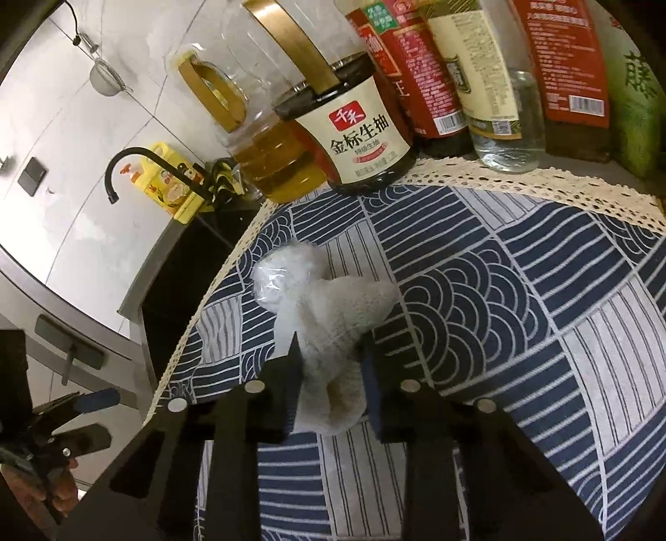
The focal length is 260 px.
Operator: Estimate the distance from the camera to the spot at pixel (444,245). No need to be exact. Don't use digits.
Robot: one hundred fifty-six millimetres
Operator: The crumpled white paper towel wad @ (333,316) is how far from the camera? No need to be exact. Don't use digits.
Robot: one hundred eight millimetres
Operator: Tell me the distance from the viewpoint to the spot at pixel (519,203). No need to be exact. Don't use digits.
Robot: one hundred thirty-five millimetres
Operator: Please report the distance between the lens and the spot at pixel (483,365). No need to be exact. Don't use digits.
Robot: one hundred six millimetres
Operator: What's the distance from my viewpoint to the spot at pixel (539,276)? No need to be exact. Don't use digits.
Robot: one hundred seven millimetres
Operator: Tell me the distance between the camera and the spot at pixel (457,134). No need to be exact. Don't use digits.
Robot: one hundred seventy-two millimetres
Operator: What is the distance between the camera and the spot at pixel (453,187)? No need to be exact. Don't use digits.
Robot: one hundred seventy-six millimetres
